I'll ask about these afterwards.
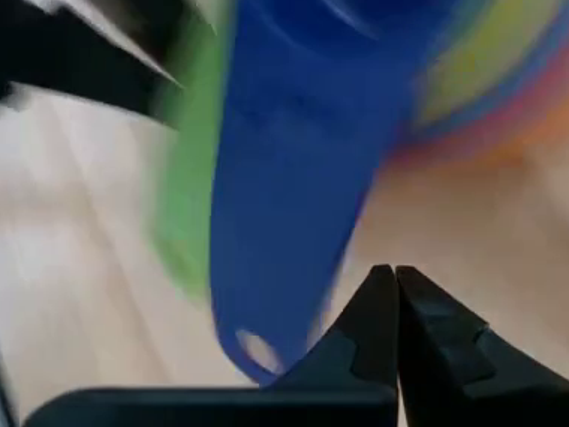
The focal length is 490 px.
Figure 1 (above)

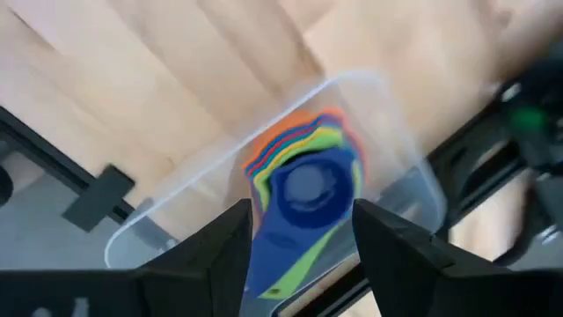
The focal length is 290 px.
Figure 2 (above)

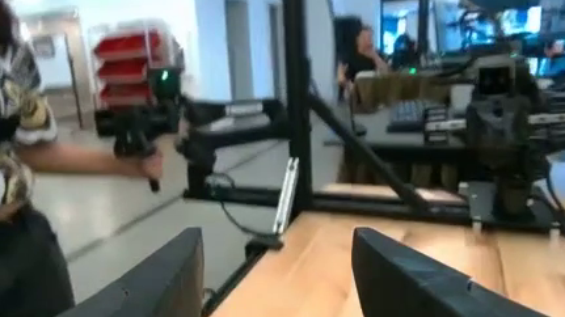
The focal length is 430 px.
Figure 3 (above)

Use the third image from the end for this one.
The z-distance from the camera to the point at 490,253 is 13.7 cm.
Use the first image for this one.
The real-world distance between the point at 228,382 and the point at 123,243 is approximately 8.5 cm.
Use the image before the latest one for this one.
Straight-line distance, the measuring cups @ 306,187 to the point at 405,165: 14.3 cm.
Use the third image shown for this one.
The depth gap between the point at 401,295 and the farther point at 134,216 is 316.6 cm.
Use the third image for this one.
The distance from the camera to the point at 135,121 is 73.3 cm.
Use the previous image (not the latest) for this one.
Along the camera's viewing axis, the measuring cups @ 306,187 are 18.2 cm out.
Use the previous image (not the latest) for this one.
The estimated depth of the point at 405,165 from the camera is 27.7 cm.
